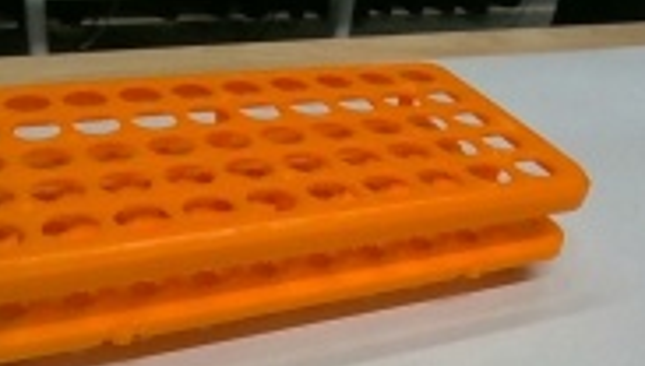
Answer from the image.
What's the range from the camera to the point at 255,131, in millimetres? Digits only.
303
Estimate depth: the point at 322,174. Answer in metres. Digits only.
0.284
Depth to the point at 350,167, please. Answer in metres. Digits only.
0.290
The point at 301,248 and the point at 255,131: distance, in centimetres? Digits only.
6.6
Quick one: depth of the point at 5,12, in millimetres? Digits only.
2020
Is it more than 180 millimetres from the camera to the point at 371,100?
Yes.
